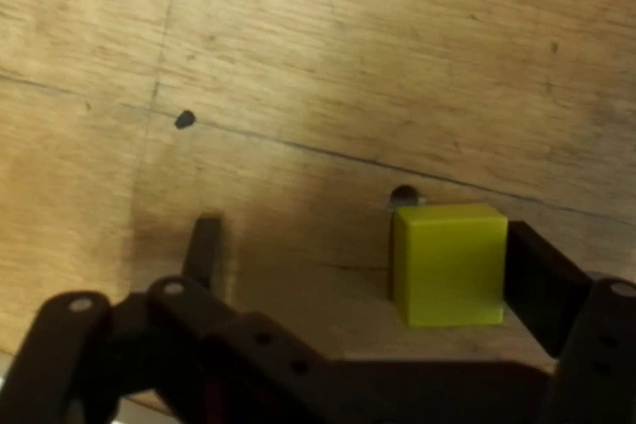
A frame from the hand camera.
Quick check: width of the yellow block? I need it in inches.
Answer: 1.2 in
